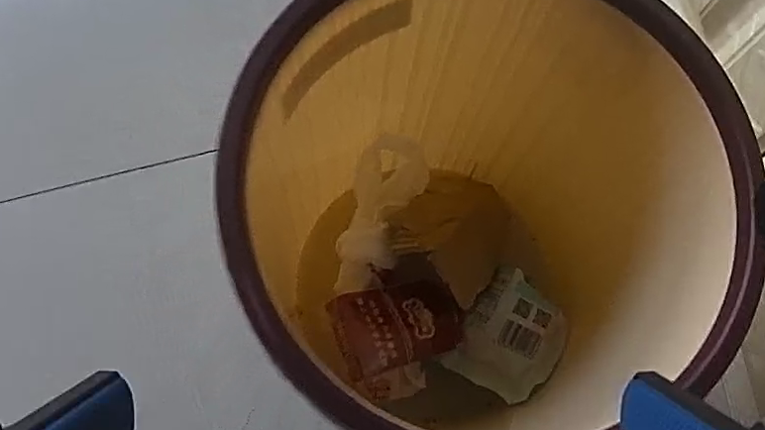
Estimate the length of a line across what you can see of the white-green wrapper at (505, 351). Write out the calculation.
True size ≈ 7.6 cm
Edge pixels: (483, 388), (540, 293)
Apparent size = √((540 − 483)² + (388 − 293)²) = 111 px
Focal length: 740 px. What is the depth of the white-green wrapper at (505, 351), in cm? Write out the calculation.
Depth = focal length × true size ÷ apparent size = 740 × 7.6 ÷ 111 = 50.7 cm
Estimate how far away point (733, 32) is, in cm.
42.4
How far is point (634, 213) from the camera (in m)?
0.418
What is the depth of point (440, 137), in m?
0.524
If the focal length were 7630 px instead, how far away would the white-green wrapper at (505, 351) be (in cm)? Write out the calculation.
Depth = focal length × true size ÷ apparent size = 7630 × 7.6 ÷ 111 = 522.4 cm
